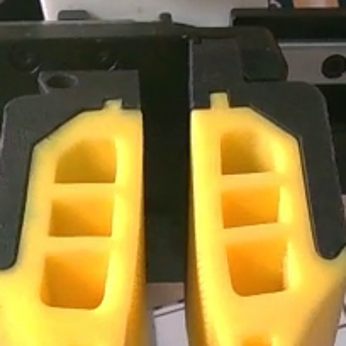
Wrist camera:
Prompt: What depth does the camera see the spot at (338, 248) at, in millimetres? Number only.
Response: 109

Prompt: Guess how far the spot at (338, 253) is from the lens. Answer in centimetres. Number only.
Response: 11.0

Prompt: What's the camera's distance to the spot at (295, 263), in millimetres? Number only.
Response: 108

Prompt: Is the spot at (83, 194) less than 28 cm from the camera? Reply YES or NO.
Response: YES

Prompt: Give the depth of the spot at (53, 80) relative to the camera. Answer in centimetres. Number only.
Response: 14.2

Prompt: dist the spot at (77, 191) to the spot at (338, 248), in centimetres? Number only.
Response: 4.5

